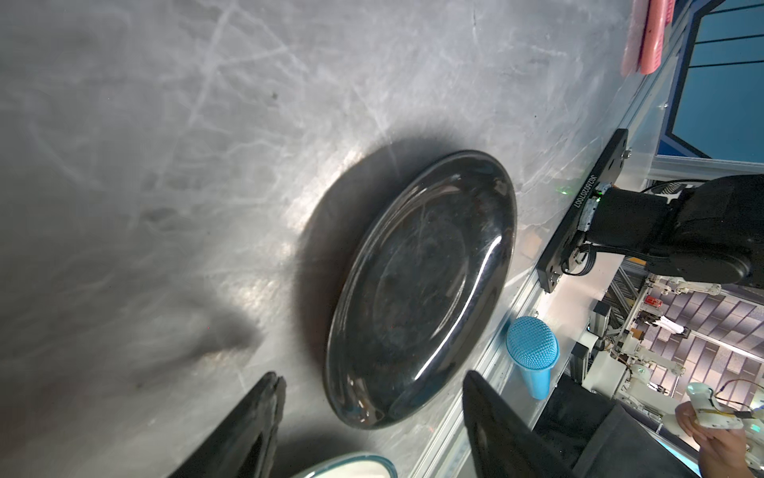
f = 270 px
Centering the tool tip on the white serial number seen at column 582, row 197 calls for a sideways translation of 0.24 m to the right.
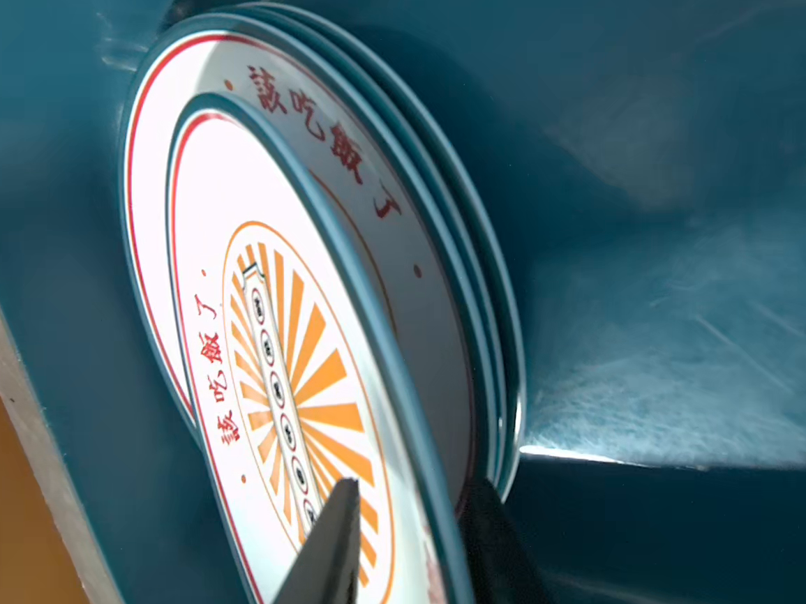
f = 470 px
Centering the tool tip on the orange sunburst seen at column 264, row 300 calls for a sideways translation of 0.04 m to the left.
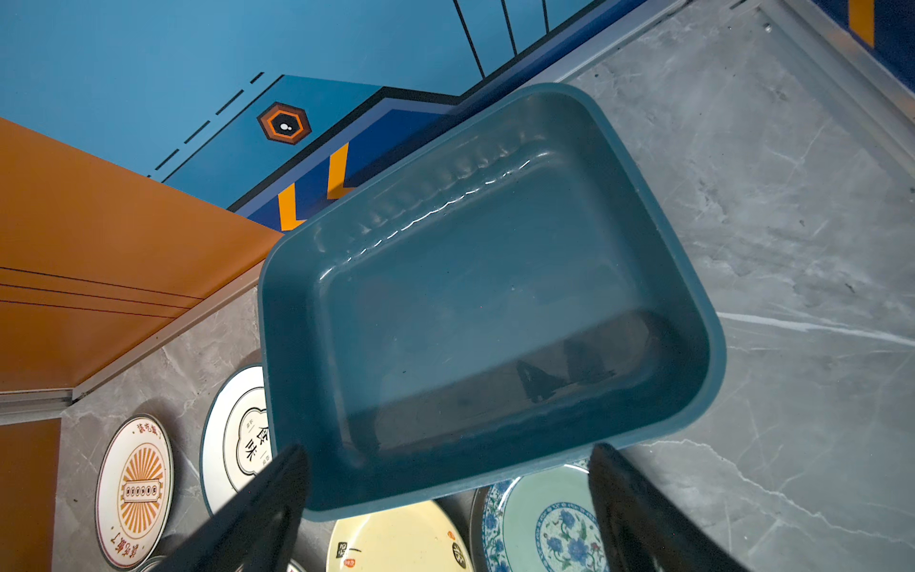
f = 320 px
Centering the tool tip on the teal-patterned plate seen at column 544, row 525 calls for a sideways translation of 0.08 m to the right.
